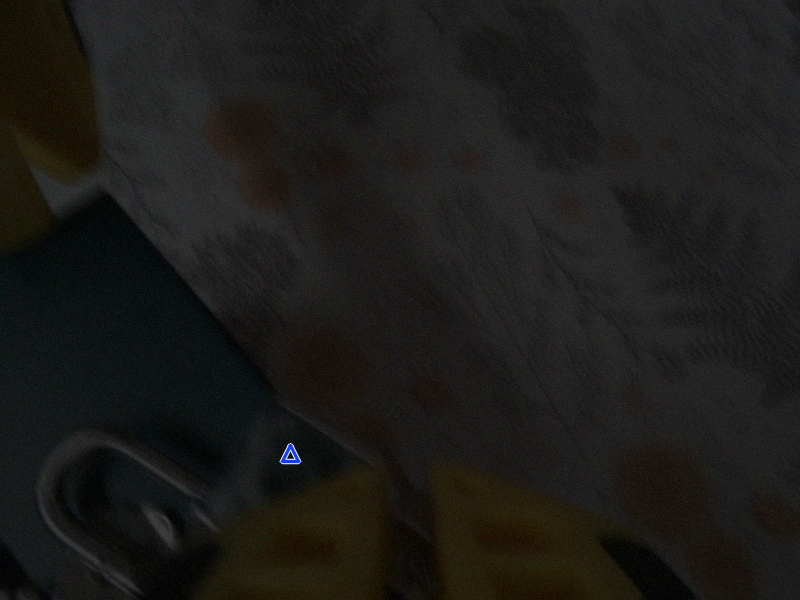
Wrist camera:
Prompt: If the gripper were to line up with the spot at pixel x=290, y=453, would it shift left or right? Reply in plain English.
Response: That's left.

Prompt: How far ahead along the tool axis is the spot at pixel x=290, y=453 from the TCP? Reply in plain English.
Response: The spot at pixel x=290, y=453 is 0.5 cm ahead.

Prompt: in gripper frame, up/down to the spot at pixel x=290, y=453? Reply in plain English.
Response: Moving 0.3 cm up aligns it.

